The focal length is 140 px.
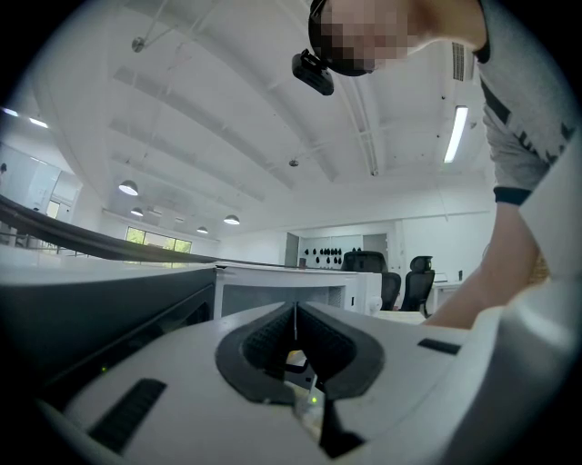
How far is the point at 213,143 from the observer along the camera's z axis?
112.93 inches

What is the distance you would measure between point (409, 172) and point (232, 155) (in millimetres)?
4696

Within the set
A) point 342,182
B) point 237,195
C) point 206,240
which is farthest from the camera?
point 206,240

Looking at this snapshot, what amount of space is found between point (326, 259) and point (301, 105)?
15.690 feet

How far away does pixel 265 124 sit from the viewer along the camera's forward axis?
2.427 meters

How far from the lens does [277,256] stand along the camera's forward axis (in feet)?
15.495

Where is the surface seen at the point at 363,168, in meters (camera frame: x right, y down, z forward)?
(1.916, -1.746, 3.268)

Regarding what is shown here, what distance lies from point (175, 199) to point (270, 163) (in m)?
4.470

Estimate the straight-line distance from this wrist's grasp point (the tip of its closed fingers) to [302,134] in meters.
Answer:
3.131

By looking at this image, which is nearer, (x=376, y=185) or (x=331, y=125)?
(x=331, y=125)

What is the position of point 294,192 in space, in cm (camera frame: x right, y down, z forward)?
(5.9, -135.2, 452.9)

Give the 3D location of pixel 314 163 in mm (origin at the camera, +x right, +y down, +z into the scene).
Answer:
(591, -1878, 3469)

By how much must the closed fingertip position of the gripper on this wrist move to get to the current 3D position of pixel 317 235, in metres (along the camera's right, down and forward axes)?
(1.003, 0.065, 5.278)

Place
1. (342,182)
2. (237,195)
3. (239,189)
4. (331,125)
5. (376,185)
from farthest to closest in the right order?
(237,195) → (239,189) → (342,182) → (376,185) → (331,125)

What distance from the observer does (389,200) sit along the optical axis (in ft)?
9.606

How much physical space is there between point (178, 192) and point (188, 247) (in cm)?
268.8

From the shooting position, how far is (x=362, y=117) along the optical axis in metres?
1.856

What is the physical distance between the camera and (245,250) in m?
5.570

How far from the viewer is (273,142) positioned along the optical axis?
2.902 metres

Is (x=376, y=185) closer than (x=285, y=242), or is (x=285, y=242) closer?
(x=376, y=185)

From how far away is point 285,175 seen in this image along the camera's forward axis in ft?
13.703

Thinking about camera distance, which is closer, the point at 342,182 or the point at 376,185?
the point at 376,185

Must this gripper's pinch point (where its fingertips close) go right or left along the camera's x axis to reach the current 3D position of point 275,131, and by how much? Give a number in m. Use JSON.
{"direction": "left", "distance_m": 0.367}

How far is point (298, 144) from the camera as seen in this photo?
2.902m

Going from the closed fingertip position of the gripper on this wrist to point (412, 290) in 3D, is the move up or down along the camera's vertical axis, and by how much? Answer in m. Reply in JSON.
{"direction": "down", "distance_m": 0.499}

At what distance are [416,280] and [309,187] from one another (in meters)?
3.807

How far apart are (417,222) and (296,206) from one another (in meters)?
3.424
